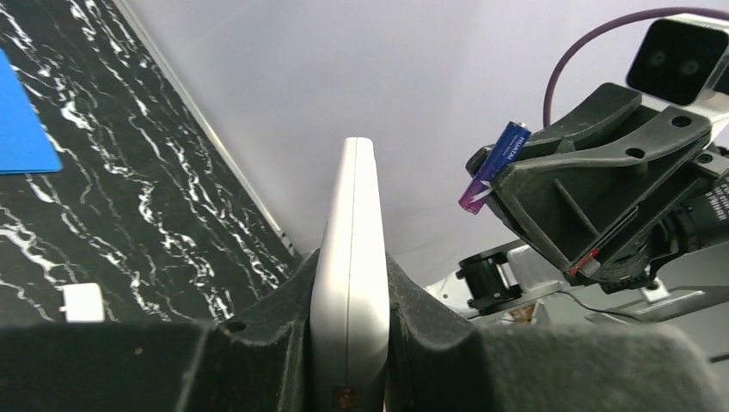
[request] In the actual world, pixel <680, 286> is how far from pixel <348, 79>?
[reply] Roughly 83.3 centimeters
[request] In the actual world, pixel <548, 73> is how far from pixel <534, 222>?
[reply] Roughly 57.7 centimeters
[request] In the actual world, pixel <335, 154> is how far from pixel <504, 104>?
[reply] Roughly 33.8 centimeters
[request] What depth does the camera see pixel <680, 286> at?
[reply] Roughly 79.5 centimeters
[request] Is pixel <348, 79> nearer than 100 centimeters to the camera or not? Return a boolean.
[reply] True
